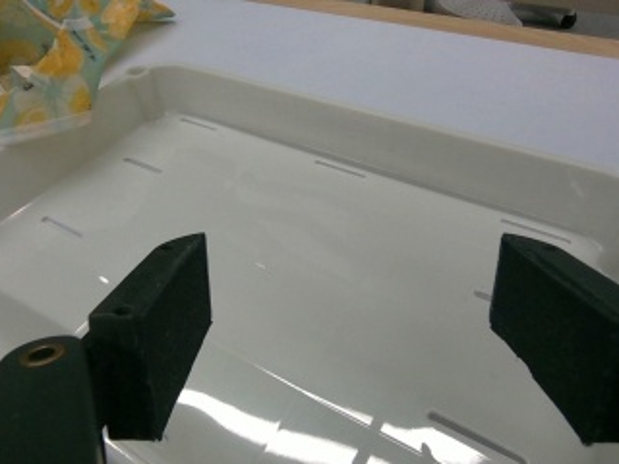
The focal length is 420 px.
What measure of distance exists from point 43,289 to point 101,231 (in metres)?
0.042

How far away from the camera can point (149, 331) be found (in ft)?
0.228

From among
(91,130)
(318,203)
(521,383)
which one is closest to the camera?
(521,383)

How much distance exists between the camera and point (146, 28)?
447mm

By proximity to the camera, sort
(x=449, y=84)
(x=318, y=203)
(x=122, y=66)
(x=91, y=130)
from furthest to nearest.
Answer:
(x=122, y=66)
(x=449, y=84)
(x=91, y=130)
(x=318, y=203)

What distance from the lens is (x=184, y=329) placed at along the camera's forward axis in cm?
8.5

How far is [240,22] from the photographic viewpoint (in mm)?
443

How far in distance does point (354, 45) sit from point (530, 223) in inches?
9.79

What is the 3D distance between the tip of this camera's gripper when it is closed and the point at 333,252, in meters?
0.103

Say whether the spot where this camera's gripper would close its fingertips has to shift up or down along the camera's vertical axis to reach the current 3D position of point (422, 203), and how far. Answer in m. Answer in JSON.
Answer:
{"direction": "up", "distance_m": 0.022}

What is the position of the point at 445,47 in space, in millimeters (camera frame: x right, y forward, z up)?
(123, 376, 167)

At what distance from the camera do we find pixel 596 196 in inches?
7.83

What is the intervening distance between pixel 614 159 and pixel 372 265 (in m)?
0.176

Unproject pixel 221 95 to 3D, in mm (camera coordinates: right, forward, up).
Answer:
(-60, 289, 94)

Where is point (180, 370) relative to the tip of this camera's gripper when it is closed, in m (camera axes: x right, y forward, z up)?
(-0.035, -0.030, -0.021)

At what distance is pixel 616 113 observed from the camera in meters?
0.291

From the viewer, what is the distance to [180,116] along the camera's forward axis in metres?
0.312

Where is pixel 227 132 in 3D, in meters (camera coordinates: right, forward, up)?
(-0.057, 0.295, 0.070)

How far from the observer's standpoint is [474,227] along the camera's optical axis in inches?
8.70

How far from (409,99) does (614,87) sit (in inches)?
6.16

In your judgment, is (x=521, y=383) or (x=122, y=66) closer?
(x=521, y=383)

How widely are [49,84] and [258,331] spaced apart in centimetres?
18.2

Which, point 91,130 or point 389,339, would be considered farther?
point 91,130

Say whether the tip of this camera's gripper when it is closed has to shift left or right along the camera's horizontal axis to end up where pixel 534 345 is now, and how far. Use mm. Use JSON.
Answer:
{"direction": "right", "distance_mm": 37}

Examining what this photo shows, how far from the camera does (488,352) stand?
0.173 meters

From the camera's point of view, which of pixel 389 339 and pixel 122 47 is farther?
pixel 122 47

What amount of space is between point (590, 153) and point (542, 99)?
68mm
